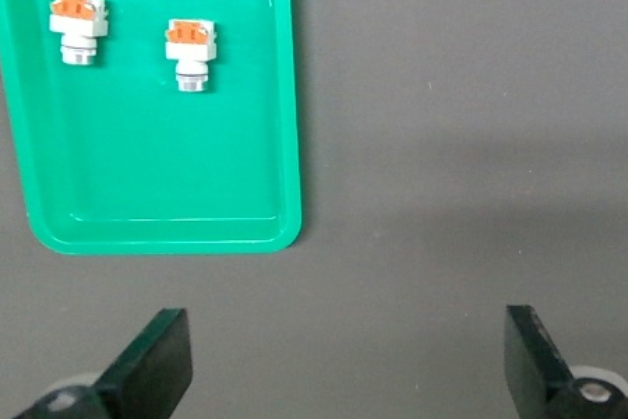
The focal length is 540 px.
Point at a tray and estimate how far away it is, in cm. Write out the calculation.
Position in the image: (138, 166)
Edge pixels: (3, 77), (292, 63)
Span in pixels = √((292 - 3)² + (77 - 63)²) = 289 px
Real span ≈ 26.2 cm
Depth = focal length × real span / span in pixels = 540 × 26.2 / 289 = 49.0 cm
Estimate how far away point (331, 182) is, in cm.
53.9
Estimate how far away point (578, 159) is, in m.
0.533
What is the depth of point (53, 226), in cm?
52.3
